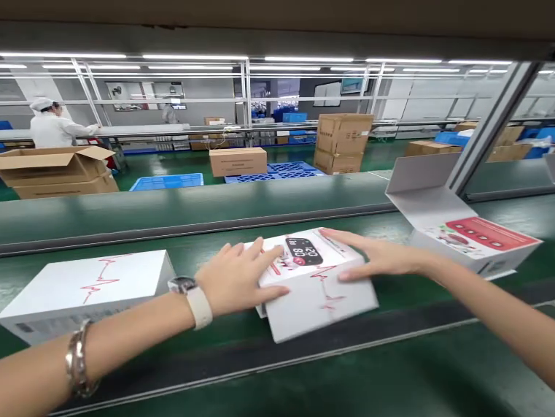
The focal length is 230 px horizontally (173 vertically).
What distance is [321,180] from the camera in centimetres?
295.2

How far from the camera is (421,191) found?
50.0cm

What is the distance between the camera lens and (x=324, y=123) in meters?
2.575

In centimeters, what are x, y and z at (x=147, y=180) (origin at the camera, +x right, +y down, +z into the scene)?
(-86.4, -24.3, 141.1)

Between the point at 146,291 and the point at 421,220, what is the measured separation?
0.477 meters

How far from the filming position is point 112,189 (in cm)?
211.1

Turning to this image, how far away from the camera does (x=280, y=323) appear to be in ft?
0.997

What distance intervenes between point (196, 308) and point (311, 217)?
1.685 feet

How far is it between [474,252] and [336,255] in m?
0.218

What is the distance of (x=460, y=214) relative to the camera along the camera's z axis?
1.597ft

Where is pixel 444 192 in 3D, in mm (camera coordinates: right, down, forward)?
(352, -48, 512)

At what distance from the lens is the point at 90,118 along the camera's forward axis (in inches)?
122.32

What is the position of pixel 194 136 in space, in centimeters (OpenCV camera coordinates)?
(-147.7, -169.3, 380.1)

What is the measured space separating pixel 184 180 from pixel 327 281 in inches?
53.10

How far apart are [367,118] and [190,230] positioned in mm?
2680

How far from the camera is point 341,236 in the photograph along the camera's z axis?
370 millimetres

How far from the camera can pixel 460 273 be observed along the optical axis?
280 millimetres
